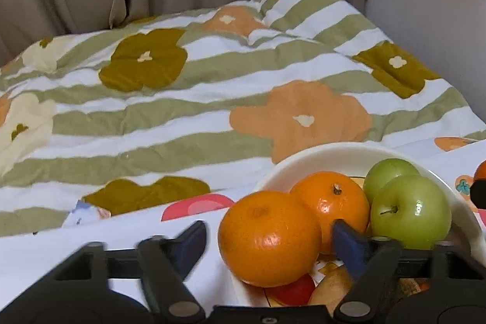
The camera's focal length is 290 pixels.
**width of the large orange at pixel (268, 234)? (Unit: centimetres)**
Around 5.4 cm across.

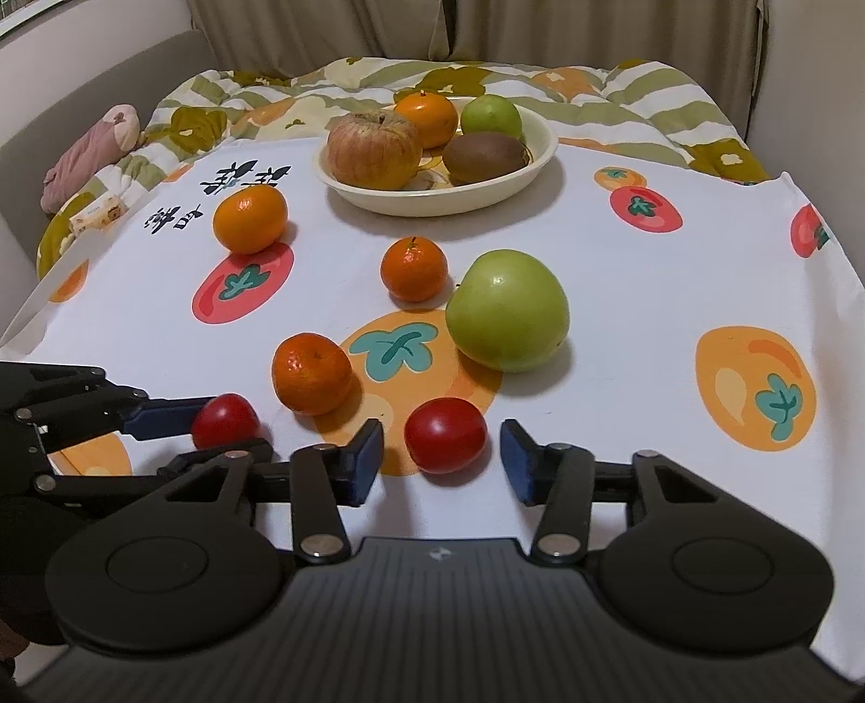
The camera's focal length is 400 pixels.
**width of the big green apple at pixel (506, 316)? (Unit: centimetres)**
Around 5.2 cm across.

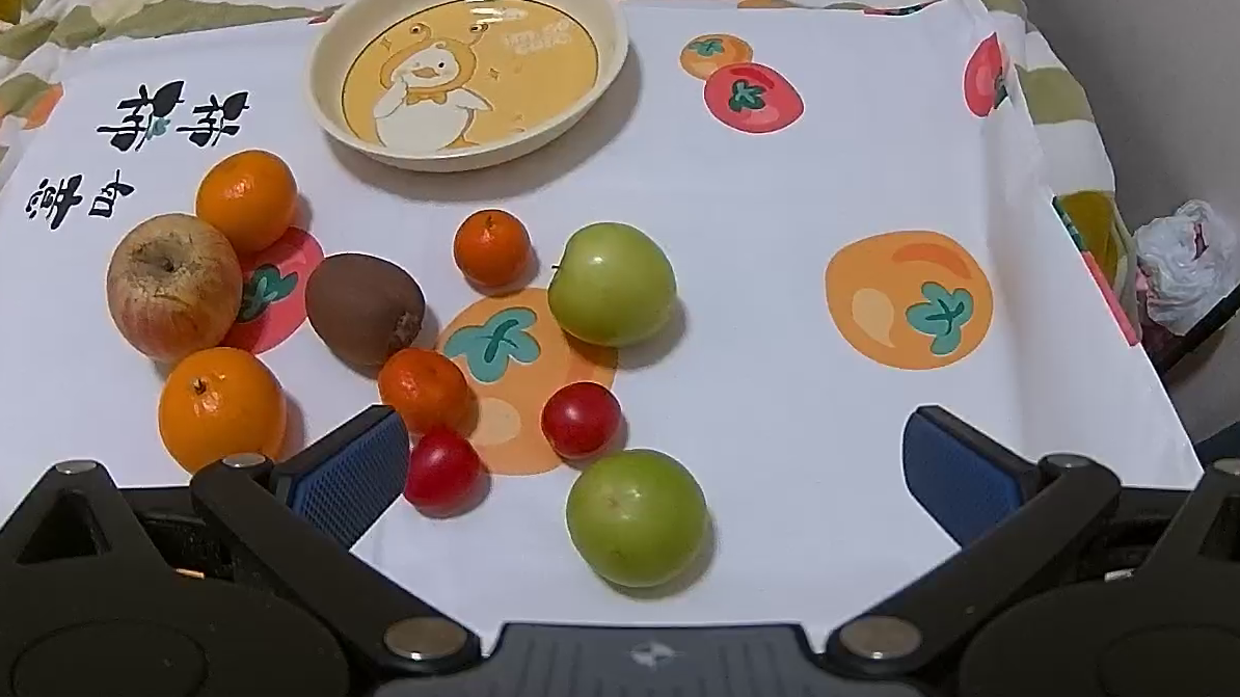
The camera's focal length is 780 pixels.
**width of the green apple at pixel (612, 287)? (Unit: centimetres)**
Around 5.3 cm across.

